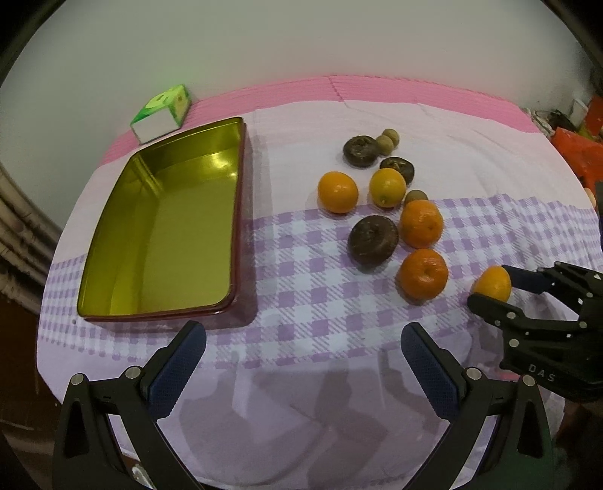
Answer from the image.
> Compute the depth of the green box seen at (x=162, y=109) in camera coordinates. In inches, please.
Its depth is about 11.9 in.
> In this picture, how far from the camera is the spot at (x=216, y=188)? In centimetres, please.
Roughly 24.6 cm.
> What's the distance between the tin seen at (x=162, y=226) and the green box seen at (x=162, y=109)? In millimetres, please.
It's about 262 mm.
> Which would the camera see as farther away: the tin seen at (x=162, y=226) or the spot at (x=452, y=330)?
The tin seen at (x=162, y=226) is deeper.
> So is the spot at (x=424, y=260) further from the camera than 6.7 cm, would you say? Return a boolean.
True
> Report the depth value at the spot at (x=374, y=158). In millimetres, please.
Depth: 237 mm.
